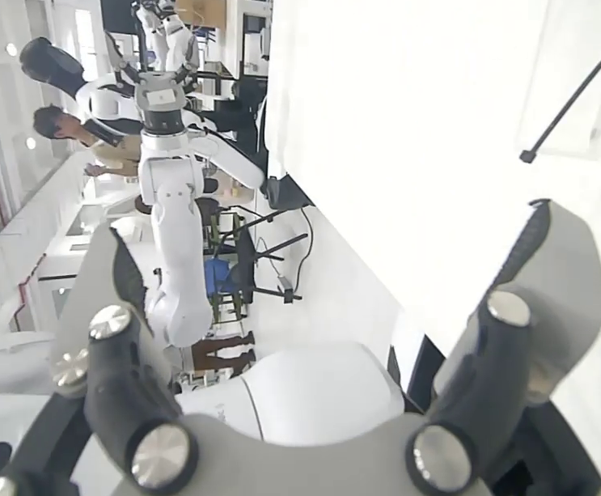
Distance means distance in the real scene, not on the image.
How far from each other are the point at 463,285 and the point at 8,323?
616.3cm

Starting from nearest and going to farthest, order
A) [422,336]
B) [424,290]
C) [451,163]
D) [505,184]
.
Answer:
[505,184], [451,163], [424,290], [422,336]

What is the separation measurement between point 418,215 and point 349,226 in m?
0.126

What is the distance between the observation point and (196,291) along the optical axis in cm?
74.5

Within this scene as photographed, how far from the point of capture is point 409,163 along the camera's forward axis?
291 mm

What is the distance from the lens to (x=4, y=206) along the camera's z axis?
497.6 centimetres

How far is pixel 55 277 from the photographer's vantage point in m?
5.496

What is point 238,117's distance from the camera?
2488mm

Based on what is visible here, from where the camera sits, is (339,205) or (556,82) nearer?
(556,82)

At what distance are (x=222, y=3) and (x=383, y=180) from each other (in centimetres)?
172.6

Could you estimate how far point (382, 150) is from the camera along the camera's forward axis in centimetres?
33.0

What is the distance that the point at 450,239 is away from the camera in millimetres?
253

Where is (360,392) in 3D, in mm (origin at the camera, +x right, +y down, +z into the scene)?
(86, 186, 505)

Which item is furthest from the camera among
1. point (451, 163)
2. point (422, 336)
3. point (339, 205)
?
point (422, 336)

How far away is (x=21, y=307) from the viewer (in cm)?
511.2

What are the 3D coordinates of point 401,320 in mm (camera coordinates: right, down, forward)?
(265, 173, 928)

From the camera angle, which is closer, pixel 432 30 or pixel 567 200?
pixel 567 200

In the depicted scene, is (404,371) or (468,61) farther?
(404,371)

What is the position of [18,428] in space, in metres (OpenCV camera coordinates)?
(-0.305, 0.193, 0.432)

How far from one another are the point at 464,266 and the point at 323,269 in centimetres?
211.7

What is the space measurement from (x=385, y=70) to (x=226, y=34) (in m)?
1.639

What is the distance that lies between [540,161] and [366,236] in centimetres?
19.8

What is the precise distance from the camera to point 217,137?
6.204ft
